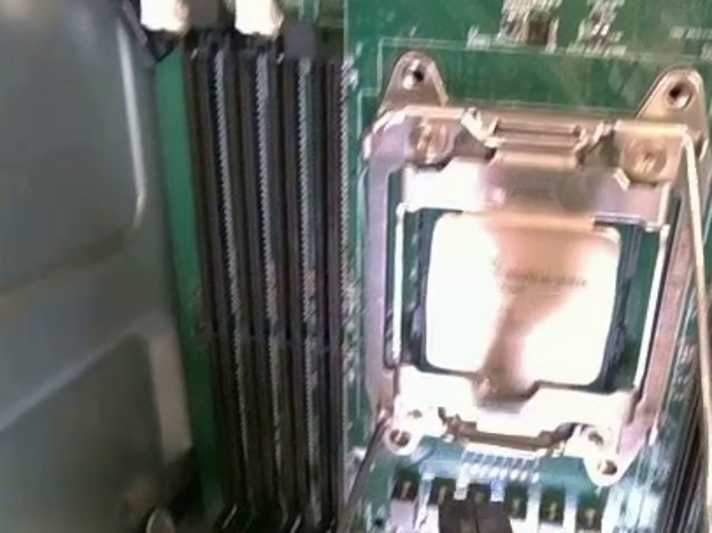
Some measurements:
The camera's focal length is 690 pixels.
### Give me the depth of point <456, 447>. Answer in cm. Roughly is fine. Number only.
18

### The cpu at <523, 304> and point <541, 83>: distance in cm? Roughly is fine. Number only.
5

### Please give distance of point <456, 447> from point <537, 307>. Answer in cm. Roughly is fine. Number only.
5

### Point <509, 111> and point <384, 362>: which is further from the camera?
point <384, 362>

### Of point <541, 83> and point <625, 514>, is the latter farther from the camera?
Yep

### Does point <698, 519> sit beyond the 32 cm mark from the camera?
Nope

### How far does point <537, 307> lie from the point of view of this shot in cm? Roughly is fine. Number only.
16

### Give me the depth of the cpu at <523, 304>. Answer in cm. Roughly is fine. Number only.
16

